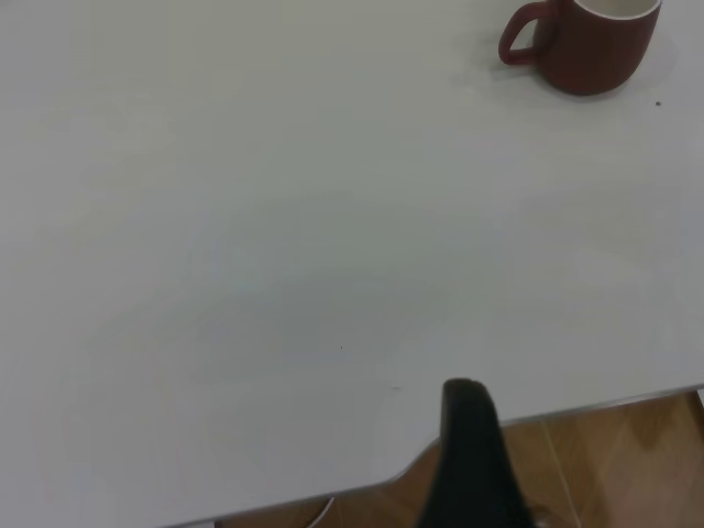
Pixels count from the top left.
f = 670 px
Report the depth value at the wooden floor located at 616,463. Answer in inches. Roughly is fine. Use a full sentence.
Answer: Seen from the camera, the wooden floor located at 616,463 lies at a depth of 55 inches.
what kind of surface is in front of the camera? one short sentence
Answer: It's a plain, smooth white tabletop.
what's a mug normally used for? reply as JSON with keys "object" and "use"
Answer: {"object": "mug", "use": "holding drinks such as coffee or tea"}
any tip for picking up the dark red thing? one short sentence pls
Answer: Grip it by the handle or around the body and keep it upright in case there's liquid inside.
